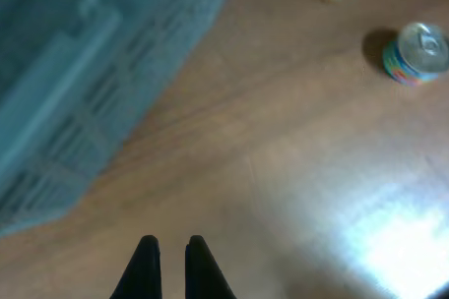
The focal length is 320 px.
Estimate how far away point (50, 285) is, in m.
0.342
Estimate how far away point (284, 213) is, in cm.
37.6
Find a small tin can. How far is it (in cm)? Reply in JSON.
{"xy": [418, 56], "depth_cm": 40.5}
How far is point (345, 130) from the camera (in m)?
0.408
